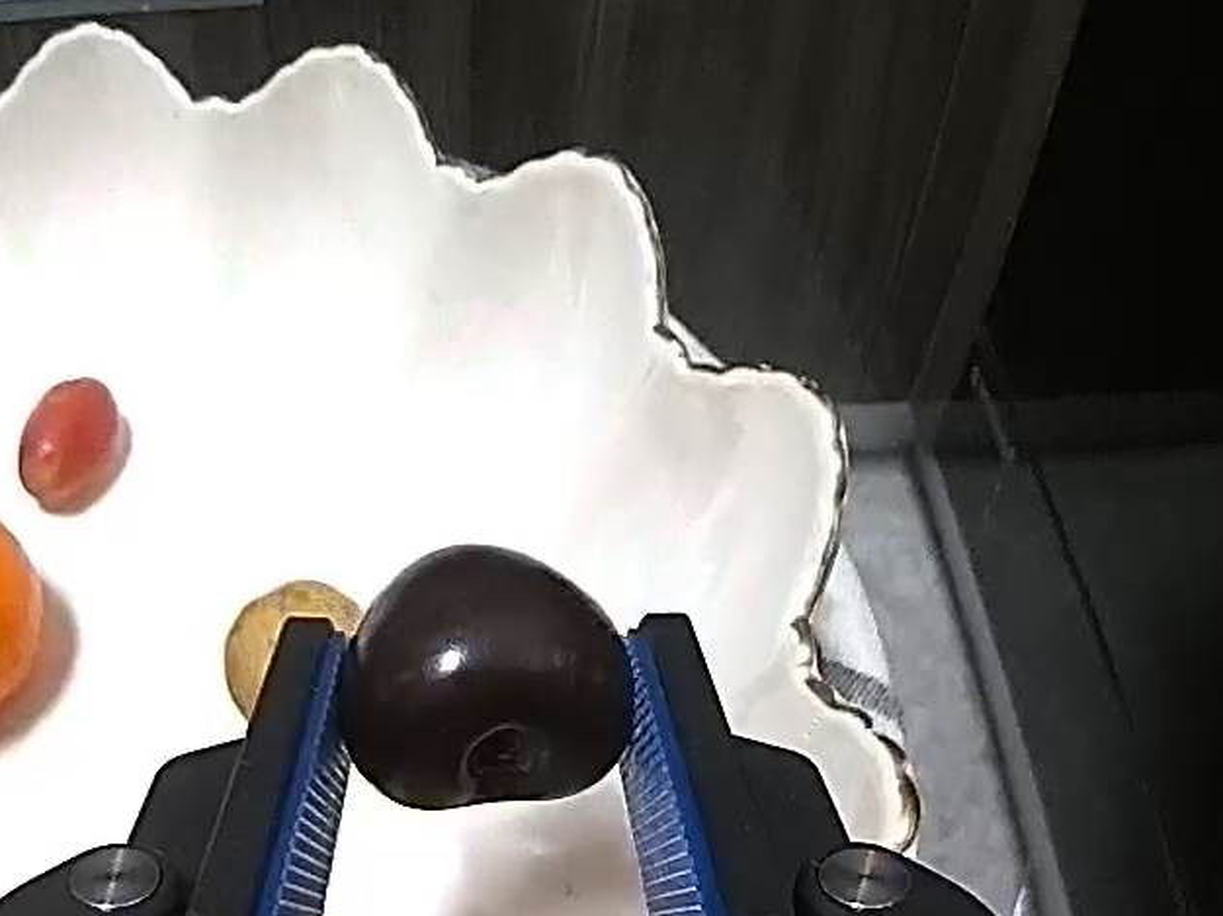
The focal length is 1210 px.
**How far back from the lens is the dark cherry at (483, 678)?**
about 10.7cm

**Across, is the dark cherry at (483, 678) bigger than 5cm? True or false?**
false

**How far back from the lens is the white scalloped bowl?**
about 24.1cm

